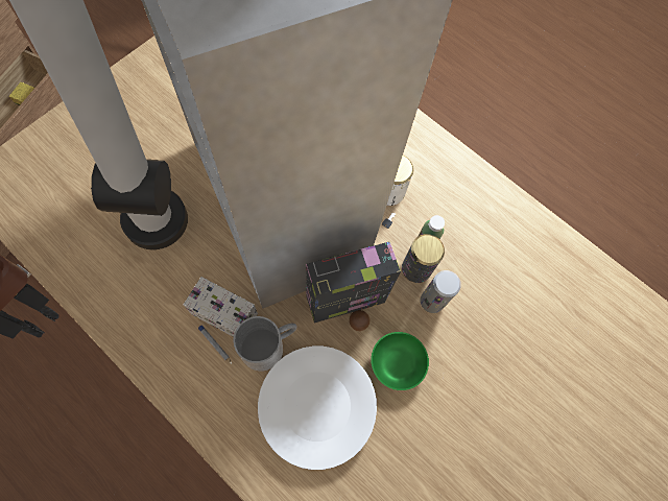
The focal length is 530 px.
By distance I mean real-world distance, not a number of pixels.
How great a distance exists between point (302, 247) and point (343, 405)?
35.5cm

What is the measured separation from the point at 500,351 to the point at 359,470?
0.373 m

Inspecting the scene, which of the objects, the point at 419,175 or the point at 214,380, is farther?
the point at 419,175

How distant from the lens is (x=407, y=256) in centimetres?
107.3

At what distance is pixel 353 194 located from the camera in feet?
2.508

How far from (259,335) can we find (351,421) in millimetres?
249

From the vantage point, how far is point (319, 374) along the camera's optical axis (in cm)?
105.3

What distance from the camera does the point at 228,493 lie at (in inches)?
66.84

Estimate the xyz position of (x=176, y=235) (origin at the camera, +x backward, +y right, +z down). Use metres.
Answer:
(-1.122, -0.334, -0.032)

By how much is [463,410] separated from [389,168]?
22.05 inches

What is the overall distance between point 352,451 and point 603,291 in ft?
2.109

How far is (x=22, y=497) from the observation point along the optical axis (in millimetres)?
1667

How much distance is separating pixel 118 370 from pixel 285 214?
53.74 inches

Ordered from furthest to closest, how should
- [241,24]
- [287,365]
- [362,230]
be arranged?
1. [287,365]
2. [362,230]
3. [241,24]

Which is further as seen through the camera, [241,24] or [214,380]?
[214,380]

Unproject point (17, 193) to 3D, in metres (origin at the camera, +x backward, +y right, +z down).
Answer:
(-1.165, -0.700, -0.126)

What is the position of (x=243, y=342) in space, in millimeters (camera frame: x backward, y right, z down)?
(-1068, -183, 187)

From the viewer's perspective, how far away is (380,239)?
3.826 feet

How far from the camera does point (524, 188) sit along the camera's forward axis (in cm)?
214.3

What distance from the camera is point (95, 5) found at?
2.374m

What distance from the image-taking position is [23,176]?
1.180 meters

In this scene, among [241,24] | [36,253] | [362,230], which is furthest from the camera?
[36,253]

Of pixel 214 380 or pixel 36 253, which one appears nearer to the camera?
pixel 214 380
